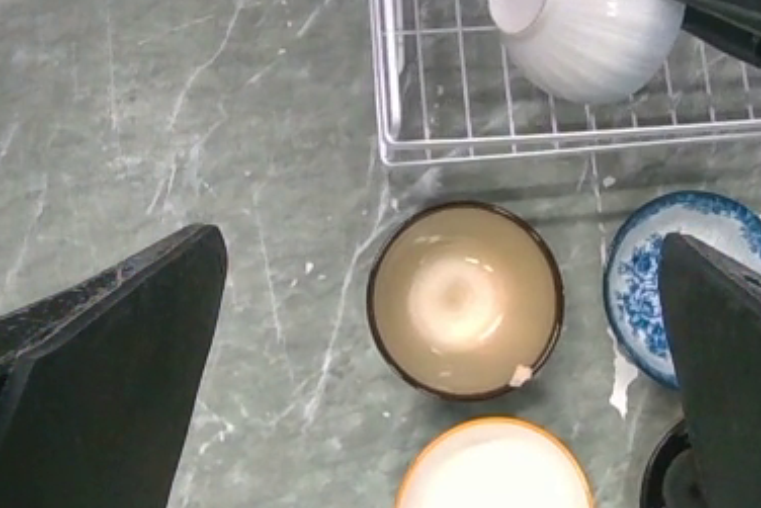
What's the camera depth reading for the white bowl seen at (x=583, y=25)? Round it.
about 40cm
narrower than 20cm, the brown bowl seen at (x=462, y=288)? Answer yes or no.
yes
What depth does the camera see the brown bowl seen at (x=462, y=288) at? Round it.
about 50cm
